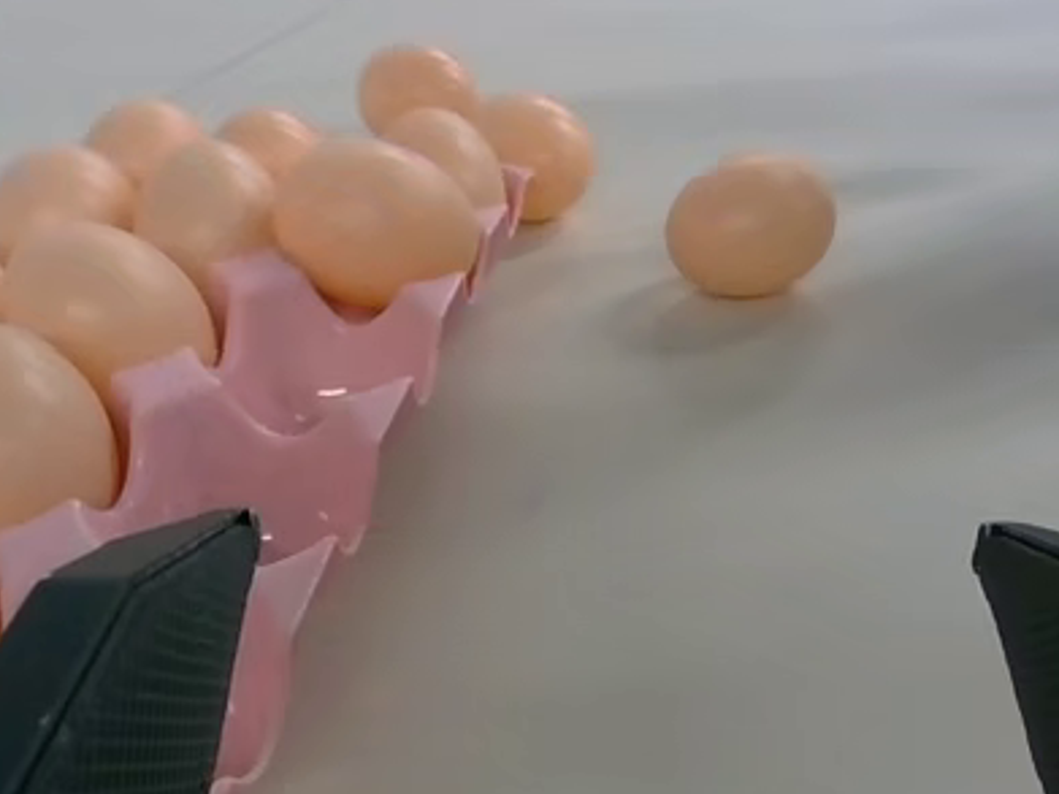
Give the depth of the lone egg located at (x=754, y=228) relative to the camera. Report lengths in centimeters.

approximately 25.9 cm

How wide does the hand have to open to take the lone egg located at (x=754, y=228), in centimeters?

approximately 4.2 cm

